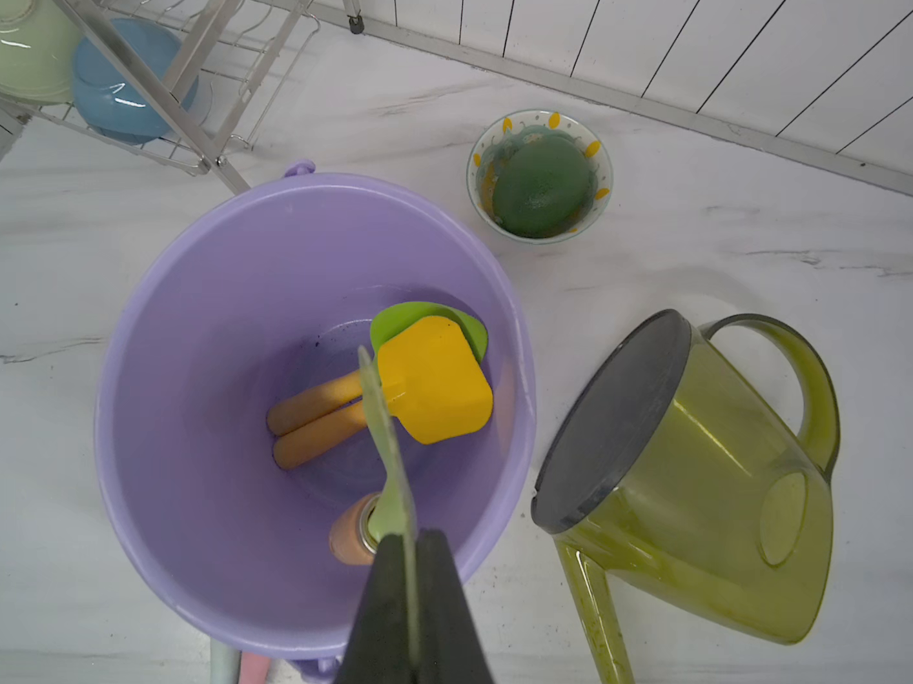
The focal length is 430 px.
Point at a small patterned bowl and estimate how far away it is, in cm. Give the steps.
Pixel: (517, 129)
Edge pixels: (465, 176), (612, 176)
Span in pixels = 612 - 465 = 147 px
Real span: about 12.3 cm
Depth = focal length * real span / span in pixels = 430 * 12.3 / 147 = 36.0 cm
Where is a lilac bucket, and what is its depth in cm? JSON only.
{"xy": [255, 304], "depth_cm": 29.0}
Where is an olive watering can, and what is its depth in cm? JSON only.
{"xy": [681, 497], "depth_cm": 25.3}
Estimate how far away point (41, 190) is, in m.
0.453
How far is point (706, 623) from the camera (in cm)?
32.2
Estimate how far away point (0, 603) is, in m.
0.350
